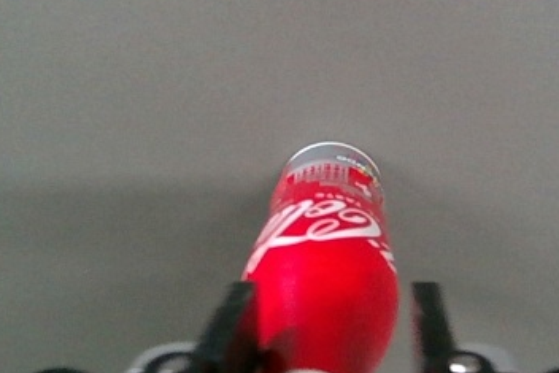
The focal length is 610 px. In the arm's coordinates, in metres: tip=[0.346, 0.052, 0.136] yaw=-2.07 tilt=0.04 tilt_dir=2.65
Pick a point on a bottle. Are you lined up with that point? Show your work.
Bottle: pixel (324, 254)
Where the gripper would land: (327, 314)
Offset right in the picture: about -0.002 m
Offset up in the picture: about 0.010 m
Picture right, in the arm's axes = (cos(yaw), sin(yaw)) = (cos(-2.07), sin(-2.07)) = (-0.479, -0.878)
Picture up, in the arm's axes = (-sin(yaw), cos(yaw)) = (0.878, -0.479)
Move = offset right * picture right + offset up * picture up = -0.002 * (-0.479, -0.878) + 0.010 * (0.878, -0.479) = (0.010, -0.003) m
Goal = tip + move = (0.346, 0.052) + (0.010, -0.003) = (0.356, 0.049) m
Distance to move = sqrt(0.010^2 + (-0.003)^2) = 0.010 m
Lined up (within 0.02 m)? 0.010 < 0.02, so yes
